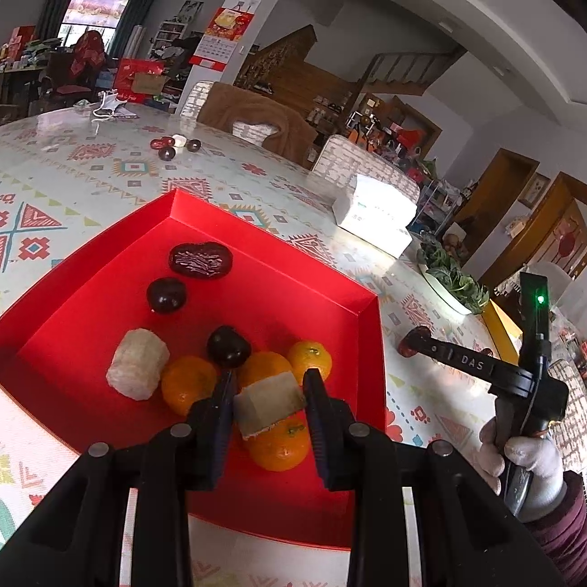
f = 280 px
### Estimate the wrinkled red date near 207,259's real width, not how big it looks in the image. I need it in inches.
1.1 in

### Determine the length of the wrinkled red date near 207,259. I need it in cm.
5.1 cm

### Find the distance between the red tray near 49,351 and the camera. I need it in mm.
127 mm

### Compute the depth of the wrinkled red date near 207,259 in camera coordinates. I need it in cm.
21.1 cm

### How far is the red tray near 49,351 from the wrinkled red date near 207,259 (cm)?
13.5 cm

